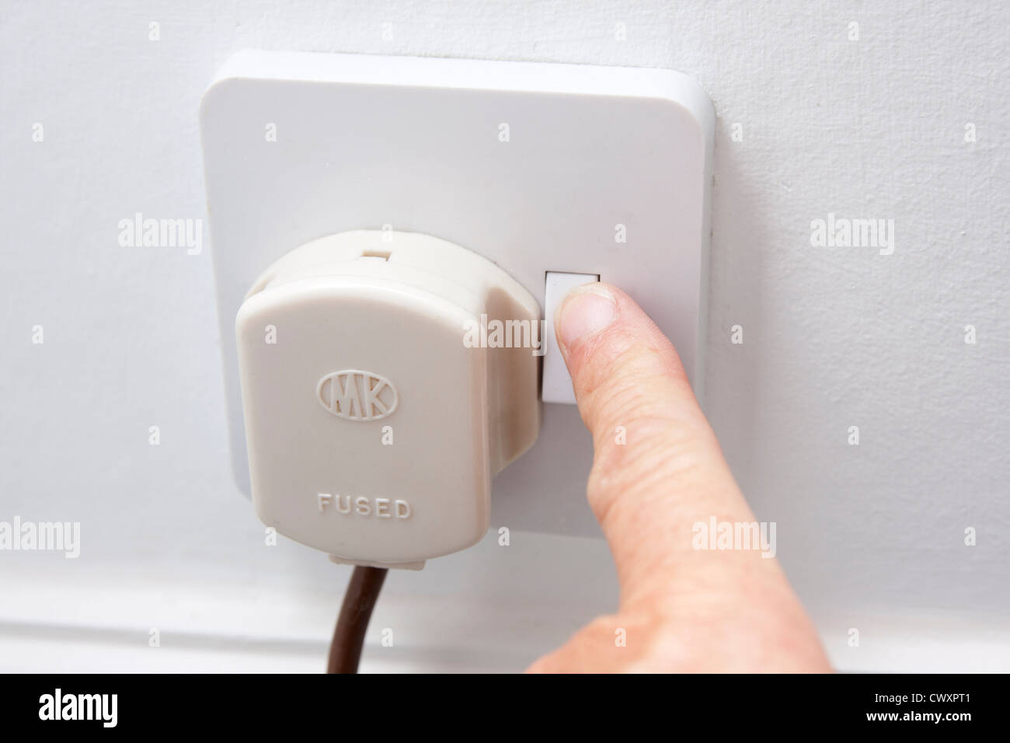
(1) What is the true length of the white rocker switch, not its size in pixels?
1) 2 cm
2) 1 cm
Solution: 1
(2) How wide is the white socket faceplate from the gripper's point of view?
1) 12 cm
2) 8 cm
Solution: 2
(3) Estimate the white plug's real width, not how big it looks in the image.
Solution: 5 cm
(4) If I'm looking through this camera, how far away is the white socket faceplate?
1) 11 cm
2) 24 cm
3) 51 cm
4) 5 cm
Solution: 2
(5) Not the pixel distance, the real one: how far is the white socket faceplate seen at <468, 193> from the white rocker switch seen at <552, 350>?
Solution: 3 cm
